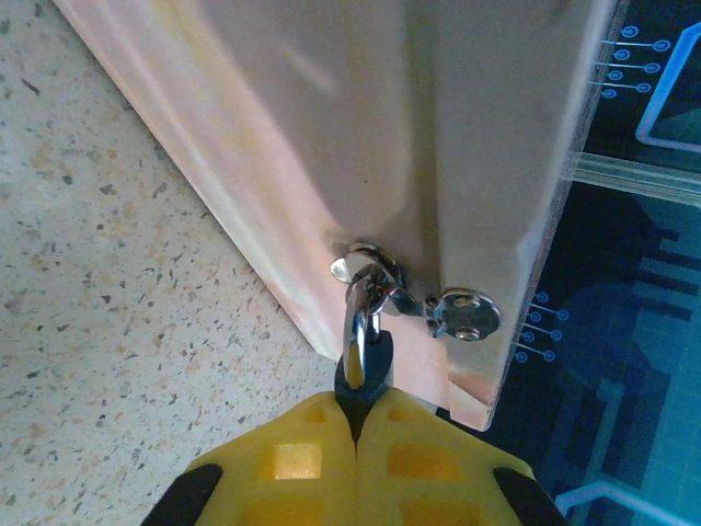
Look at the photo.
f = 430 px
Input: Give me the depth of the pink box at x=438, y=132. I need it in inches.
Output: 2.2
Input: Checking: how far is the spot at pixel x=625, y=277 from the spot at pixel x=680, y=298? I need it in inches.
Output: 3.2
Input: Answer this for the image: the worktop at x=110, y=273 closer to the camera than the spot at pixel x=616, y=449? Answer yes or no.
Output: Yes
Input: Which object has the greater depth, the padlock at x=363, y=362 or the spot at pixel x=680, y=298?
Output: spot at pixel x=680, y=298
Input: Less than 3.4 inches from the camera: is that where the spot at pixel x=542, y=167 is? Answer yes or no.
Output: Yes
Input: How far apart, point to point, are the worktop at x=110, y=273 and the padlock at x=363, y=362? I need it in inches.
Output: 2.5
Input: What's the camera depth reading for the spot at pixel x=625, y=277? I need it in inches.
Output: 28.0
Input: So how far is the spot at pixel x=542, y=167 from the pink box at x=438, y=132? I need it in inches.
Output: 0.5
